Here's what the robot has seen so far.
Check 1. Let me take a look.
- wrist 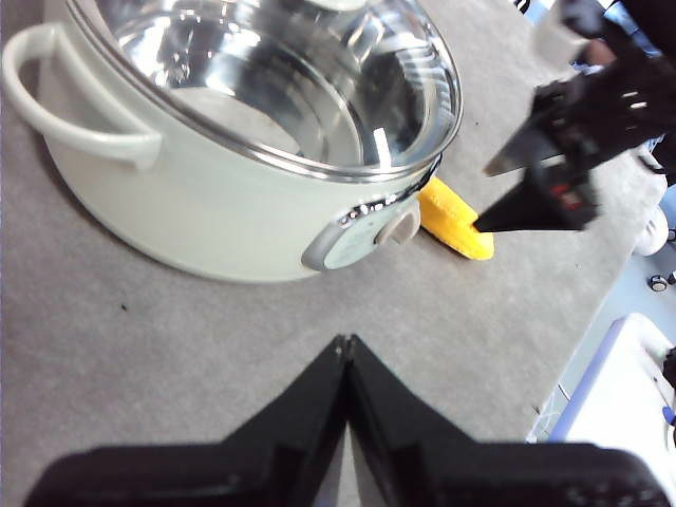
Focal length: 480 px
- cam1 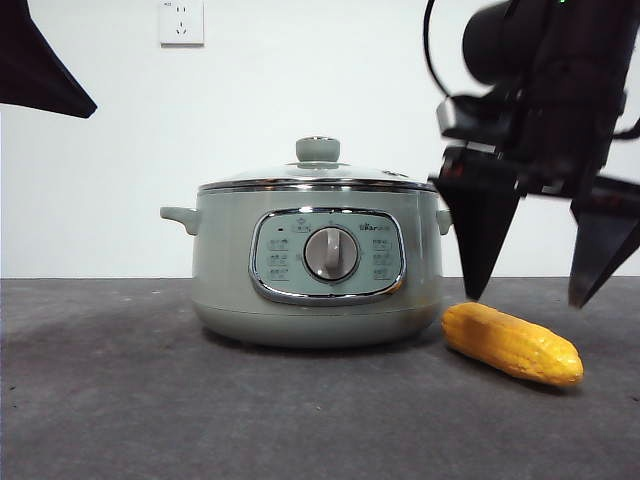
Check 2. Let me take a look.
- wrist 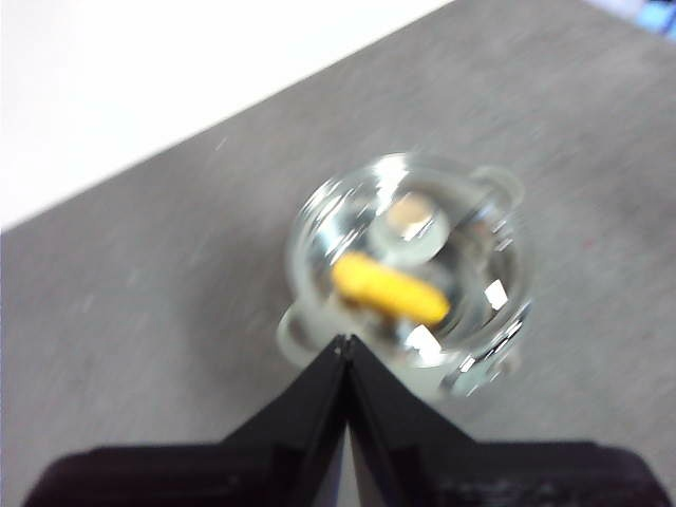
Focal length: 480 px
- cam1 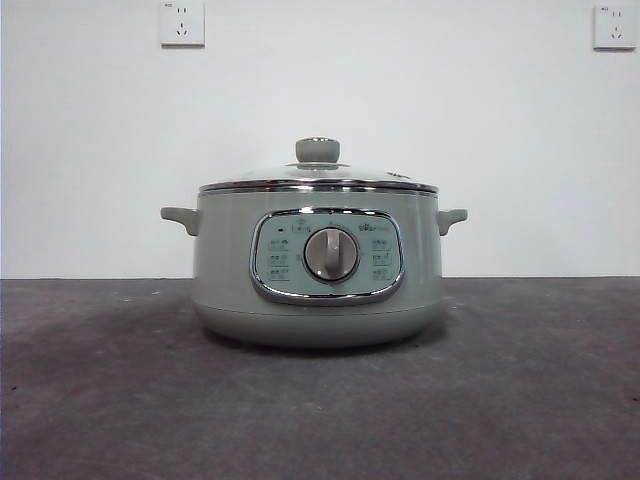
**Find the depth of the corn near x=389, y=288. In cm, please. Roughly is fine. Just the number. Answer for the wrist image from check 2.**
52

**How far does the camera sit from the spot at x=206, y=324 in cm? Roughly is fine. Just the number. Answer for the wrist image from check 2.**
60

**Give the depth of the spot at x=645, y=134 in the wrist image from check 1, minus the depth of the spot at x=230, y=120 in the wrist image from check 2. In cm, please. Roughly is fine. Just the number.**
-49

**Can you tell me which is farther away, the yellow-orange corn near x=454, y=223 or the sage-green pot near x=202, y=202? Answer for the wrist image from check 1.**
yellow-orange corn

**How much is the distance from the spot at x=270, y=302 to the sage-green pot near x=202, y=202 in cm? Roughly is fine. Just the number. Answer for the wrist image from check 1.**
12

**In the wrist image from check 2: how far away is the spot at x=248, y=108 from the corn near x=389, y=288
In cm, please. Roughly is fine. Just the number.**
45

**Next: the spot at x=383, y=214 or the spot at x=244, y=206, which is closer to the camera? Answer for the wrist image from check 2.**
spot at x=383, y=214

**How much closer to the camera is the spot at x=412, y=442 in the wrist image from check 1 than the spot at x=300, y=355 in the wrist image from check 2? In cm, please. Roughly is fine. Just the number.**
37

